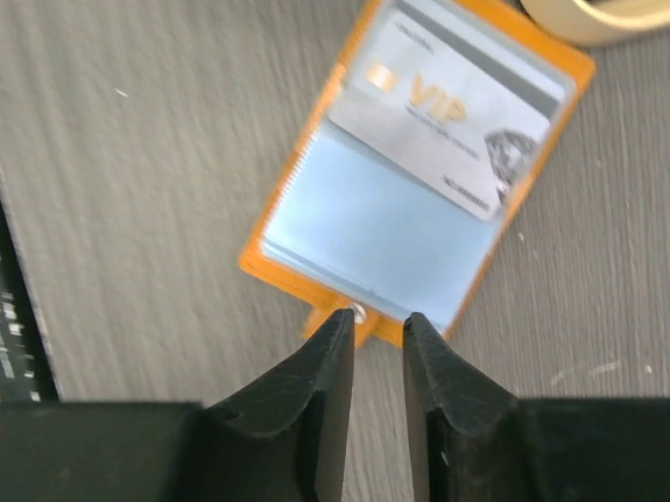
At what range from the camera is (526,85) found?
215mm

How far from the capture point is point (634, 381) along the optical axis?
24.9cm

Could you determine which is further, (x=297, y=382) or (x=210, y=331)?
(x=210, y=331)

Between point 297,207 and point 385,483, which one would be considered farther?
point 385,483

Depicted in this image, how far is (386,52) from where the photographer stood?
0.695 ft

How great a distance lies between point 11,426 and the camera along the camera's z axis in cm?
3.5

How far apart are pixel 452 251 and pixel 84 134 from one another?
167 millimetres

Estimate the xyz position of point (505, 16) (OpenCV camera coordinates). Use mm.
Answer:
(74, -102, 214)

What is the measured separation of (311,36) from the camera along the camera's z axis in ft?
0.72

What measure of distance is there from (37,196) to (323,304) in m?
0.13

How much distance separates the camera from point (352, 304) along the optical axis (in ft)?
0.75

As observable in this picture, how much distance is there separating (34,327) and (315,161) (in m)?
0.15

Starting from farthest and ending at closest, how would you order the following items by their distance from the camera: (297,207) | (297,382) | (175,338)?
(175,338) → (297,207) → (297,382)

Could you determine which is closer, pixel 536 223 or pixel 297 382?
pixel 297 382

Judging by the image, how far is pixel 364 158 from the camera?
0.22 m

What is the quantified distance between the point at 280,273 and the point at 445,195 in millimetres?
82

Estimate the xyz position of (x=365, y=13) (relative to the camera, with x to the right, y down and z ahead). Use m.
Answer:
(0.014, -0.102, 0.218)

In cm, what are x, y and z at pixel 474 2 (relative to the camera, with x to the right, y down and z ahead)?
(6.0, -10.7, 21.3)

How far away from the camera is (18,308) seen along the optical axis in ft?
0.78

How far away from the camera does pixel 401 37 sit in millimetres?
211

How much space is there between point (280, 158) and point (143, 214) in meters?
0.07

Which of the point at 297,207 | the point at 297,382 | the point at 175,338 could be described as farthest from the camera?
the point at 175,338

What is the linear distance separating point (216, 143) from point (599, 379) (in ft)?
0.73
